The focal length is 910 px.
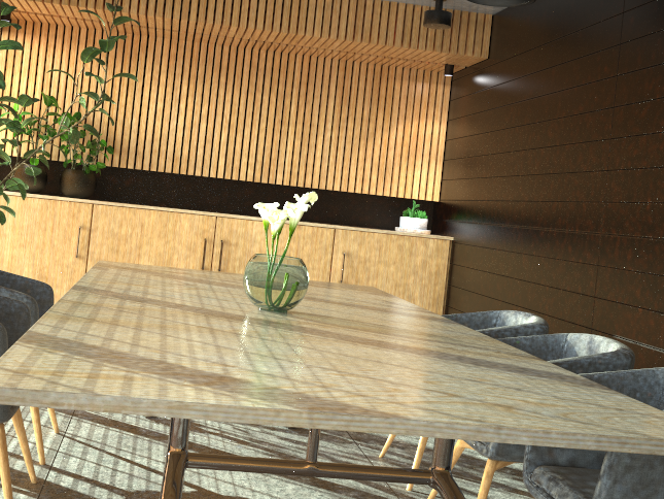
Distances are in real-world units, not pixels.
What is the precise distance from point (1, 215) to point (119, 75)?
4.69 feet

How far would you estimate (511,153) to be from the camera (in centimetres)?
823

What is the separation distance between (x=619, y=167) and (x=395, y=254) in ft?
11.5

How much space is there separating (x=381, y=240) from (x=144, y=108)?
9.40 ft

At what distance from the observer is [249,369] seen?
255 cm

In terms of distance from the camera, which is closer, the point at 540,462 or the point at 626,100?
the point at 540,462

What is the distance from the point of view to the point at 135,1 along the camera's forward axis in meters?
8.37

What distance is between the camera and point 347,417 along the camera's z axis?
2.12m

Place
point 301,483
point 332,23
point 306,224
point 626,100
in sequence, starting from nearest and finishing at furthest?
point 301,483
point 626,100
point 332,23
point 306,224

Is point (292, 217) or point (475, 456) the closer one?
point (292, 217)

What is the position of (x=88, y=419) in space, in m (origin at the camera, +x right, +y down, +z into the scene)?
(-1.47, 1.02, 5.48)

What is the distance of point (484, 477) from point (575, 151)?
3.57 metres

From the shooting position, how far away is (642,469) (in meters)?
3.07

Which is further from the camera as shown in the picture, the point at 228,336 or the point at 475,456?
the point at 475,456

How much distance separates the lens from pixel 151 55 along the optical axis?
953 cm

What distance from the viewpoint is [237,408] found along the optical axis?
208cm

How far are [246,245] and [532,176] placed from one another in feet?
9.85

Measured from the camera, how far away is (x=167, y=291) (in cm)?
438

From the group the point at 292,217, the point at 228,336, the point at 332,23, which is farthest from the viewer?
the point at 332,23

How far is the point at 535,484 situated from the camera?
11.7 ft

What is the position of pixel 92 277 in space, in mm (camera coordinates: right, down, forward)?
(-1229, 146, 4622)

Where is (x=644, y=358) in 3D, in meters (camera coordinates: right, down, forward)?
(1.91, 0.66, 5.79)

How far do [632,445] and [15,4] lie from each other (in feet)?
25.4
